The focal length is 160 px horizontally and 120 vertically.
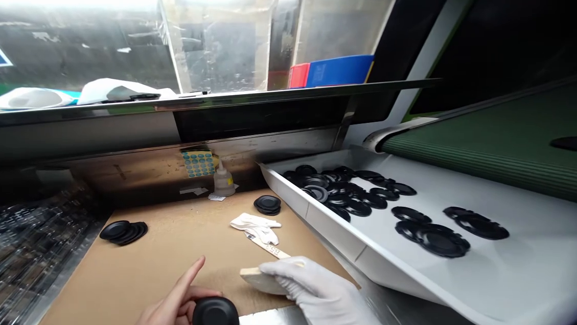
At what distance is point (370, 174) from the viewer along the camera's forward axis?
705 mm

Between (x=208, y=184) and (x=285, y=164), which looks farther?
(x=285, y=164)

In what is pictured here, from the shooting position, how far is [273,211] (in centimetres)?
43.5

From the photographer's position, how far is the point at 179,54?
276mm

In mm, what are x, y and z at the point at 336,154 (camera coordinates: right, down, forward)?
(166, -38, 729)

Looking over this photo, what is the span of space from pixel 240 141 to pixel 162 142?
23.2 centimetres

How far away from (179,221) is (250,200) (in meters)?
0.214

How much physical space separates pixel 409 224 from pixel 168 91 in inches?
24.54

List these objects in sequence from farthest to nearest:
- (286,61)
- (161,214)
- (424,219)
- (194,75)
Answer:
(424,219) → (286,61) → (161,214) → (194,75)

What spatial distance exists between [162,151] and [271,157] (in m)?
0.369

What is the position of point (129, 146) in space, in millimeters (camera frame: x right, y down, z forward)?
(-409, -58, 312)

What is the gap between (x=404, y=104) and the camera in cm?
82.8

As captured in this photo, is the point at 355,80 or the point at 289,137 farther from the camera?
the point at 289,137

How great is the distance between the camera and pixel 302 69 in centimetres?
37.9

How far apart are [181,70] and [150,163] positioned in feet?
1.062

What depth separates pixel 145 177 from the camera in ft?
1.216

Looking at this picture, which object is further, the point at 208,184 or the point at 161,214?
the point at 208,184

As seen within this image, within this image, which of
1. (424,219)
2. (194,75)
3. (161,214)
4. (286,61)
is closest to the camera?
(194,75)

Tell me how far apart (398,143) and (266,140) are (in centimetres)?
33.3

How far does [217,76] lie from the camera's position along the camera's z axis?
1.136 ft

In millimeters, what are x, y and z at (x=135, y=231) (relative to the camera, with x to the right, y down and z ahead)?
(-342, 221, 279)

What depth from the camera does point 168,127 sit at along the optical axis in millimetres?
365

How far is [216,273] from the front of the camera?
0.883 ft
